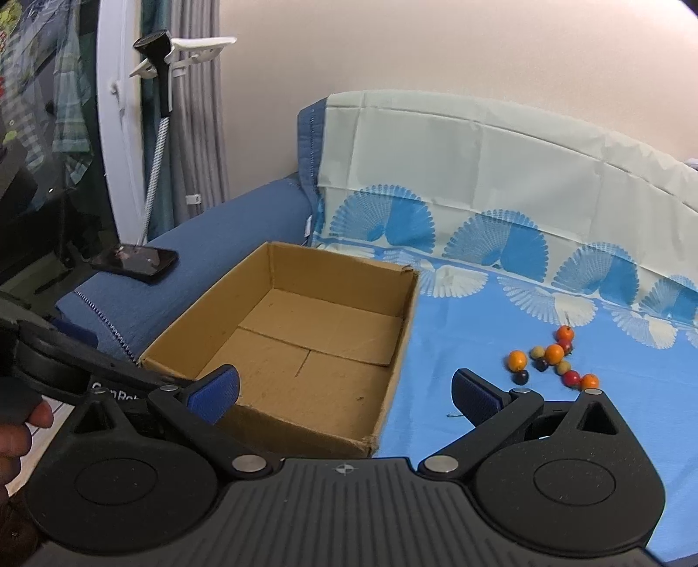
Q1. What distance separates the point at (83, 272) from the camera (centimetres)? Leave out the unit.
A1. 160.9

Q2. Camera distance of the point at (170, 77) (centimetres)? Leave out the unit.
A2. 63.8

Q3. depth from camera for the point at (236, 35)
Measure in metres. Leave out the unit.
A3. 0.826

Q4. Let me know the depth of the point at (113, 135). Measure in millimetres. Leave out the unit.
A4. 833

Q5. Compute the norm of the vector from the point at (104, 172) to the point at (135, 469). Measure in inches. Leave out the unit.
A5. 49.5

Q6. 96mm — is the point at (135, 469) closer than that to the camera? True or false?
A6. true

